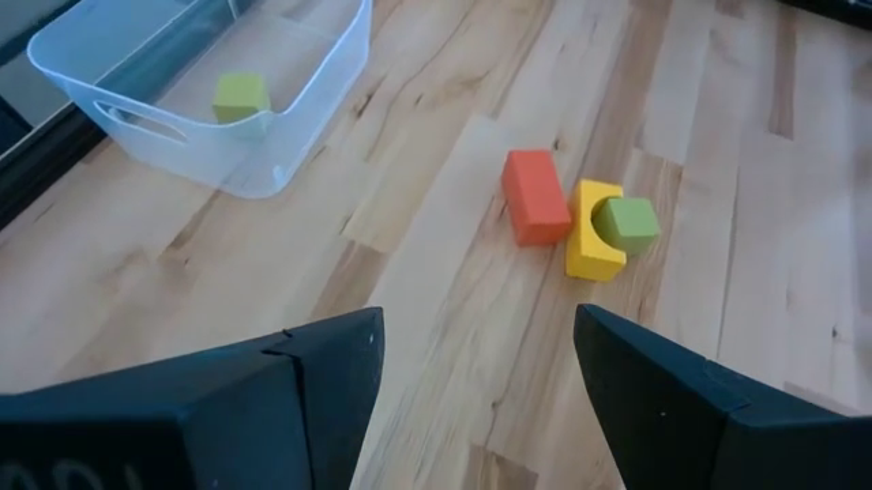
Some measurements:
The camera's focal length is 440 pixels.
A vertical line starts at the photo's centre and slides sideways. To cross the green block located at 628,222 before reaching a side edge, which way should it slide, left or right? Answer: right
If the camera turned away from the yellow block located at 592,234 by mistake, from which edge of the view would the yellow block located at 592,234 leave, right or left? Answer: right
